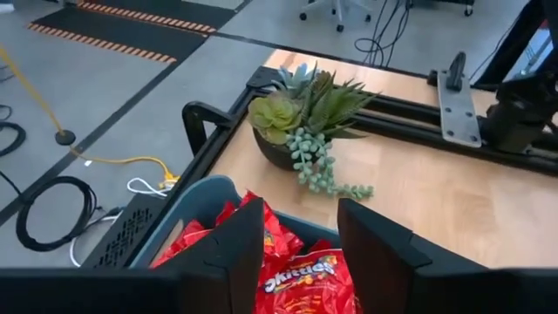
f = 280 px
How far should I advance the hand so its fingertips are level with the small green plant @ x=304, y=110? Measure in centimeters. 21 centimetres.
